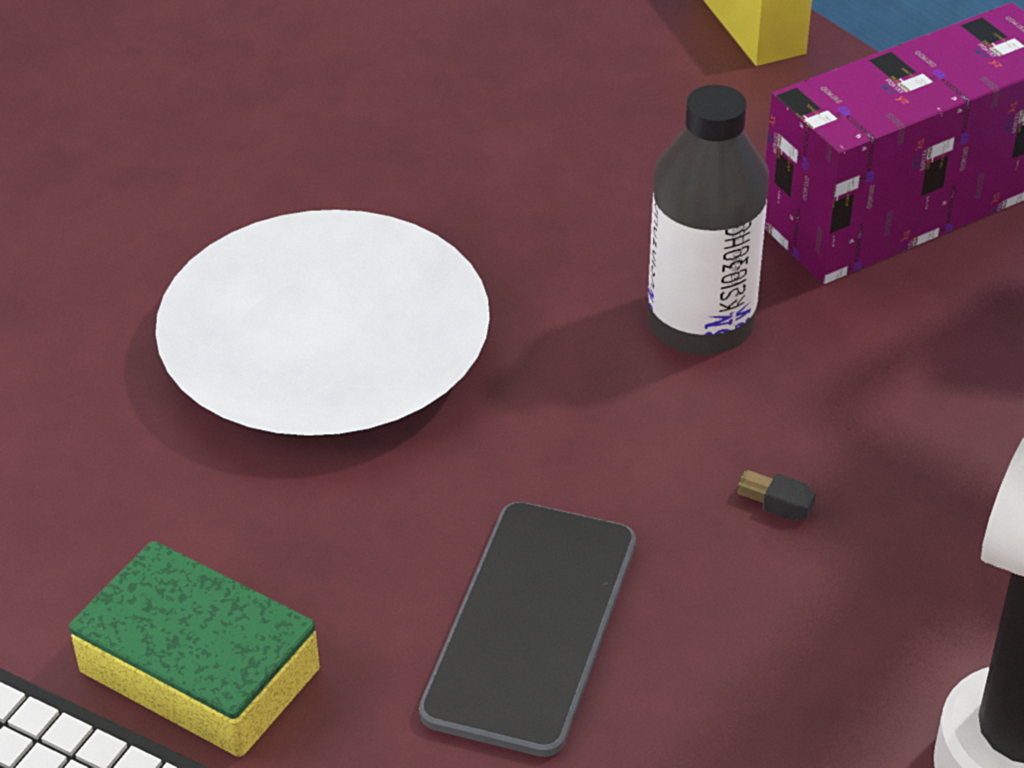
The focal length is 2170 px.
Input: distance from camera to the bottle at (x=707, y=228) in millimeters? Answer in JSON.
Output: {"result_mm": 1111}
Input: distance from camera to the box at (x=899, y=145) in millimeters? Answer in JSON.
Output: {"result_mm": 1170}
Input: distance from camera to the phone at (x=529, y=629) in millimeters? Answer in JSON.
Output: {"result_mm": 1026}
